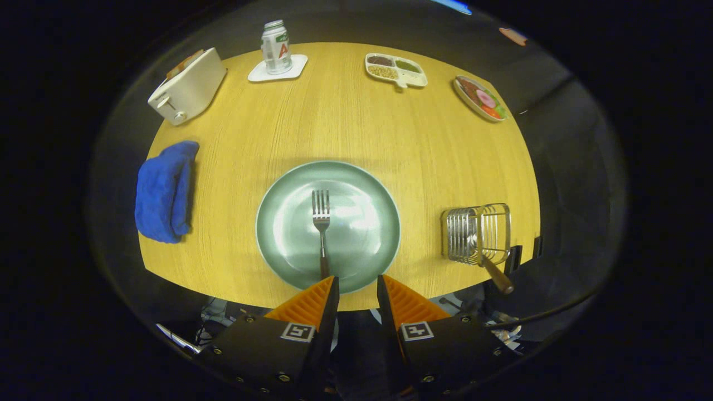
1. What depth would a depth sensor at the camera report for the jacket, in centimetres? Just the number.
no jacket in view
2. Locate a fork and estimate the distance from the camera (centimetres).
(321, 223), 23.5cm
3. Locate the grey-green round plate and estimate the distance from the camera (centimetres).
(289, 244), 22.4cm
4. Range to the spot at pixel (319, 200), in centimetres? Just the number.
23.8
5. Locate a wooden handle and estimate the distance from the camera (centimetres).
(496, 273), 15.1cm
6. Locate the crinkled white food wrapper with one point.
not in this picture
